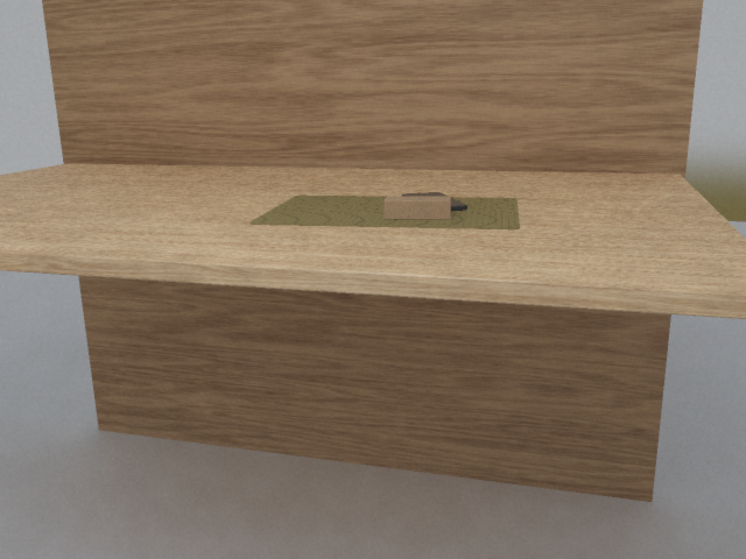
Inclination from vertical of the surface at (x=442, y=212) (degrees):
1 deg
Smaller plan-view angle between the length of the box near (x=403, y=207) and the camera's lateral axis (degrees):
6 deg
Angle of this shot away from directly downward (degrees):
74 deg
